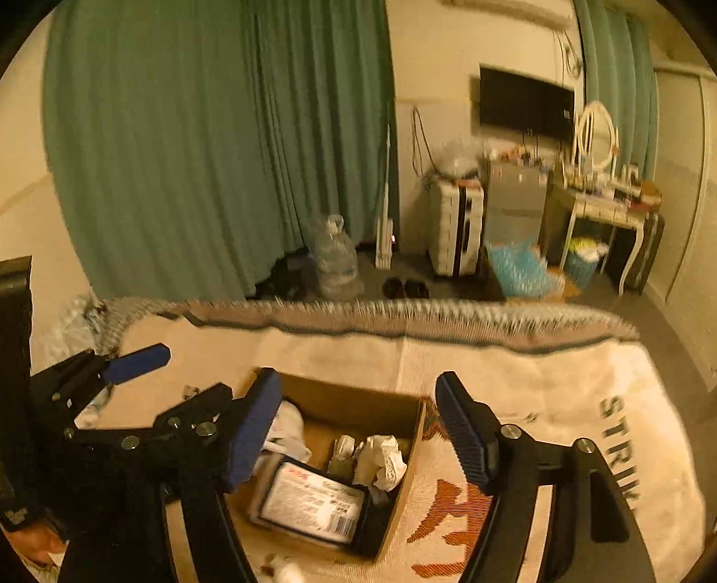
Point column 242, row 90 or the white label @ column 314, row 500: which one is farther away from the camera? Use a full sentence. Measured from the camera, the farther of point column 242, row 90 and the white label @ column 314, row 500 is point column 242, row 90.
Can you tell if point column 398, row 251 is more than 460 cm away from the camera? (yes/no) No
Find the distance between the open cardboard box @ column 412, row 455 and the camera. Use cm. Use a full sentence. The open cardboard box @ column 412, row 455 lies at roughly 22.8 cm from the camera.
